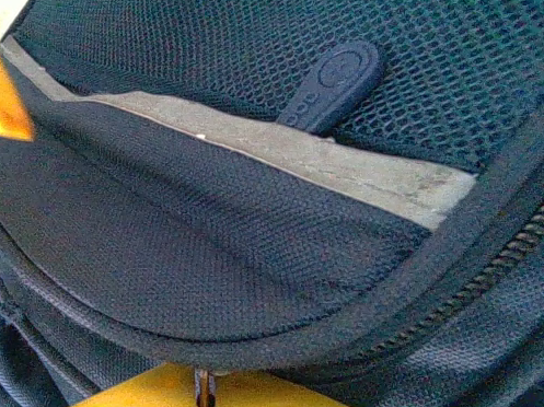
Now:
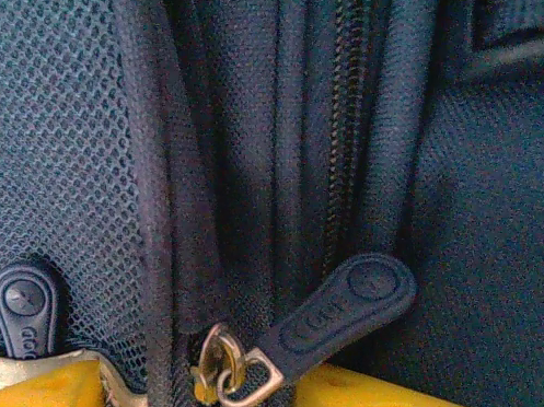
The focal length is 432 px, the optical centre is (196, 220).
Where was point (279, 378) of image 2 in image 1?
moved
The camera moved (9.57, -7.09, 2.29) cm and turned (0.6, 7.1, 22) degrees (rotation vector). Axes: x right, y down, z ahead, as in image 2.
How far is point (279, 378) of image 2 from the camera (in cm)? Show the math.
Same point in image 1: it moved, so can't triangulate
Depth ~ 7.2 cm
